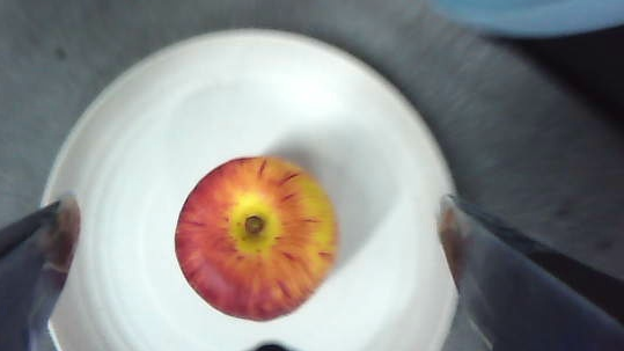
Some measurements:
In the direction the gripper is pointing, how far off is the apple?
A: 3.2 in
B: 2.3 in
-> B
As viewed from the wrist camera, by how much is the apple above or below the gripper's line?
A: down: 1.8 in
B: up: 1.8 in
-> A
How far would the fingers have to move in a straight line to touch the plate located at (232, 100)?
A: 5.9 in
B: 3.0 in
-> A
